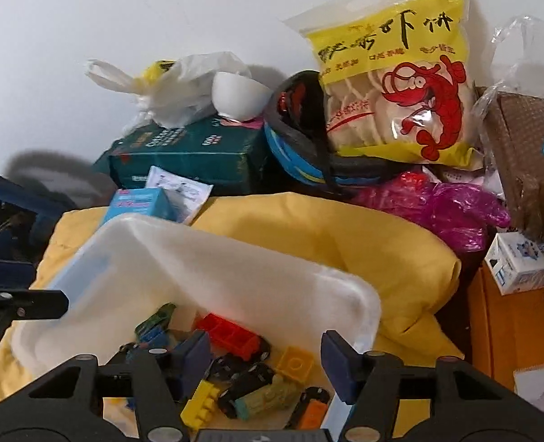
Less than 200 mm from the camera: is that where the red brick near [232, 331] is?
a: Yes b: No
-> b
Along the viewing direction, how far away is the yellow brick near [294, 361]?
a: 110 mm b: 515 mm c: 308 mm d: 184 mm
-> c
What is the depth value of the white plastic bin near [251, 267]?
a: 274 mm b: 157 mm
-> a
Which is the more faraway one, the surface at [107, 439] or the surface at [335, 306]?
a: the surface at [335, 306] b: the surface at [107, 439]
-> a
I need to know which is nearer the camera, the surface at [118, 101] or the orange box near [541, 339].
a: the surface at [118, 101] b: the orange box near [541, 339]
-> b
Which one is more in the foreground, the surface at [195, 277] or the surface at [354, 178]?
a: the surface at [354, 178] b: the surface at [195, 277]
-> b
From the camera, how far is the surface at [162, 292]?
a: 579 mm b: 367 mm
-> b
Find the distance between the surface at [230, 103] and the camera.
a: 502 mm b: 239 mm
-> a
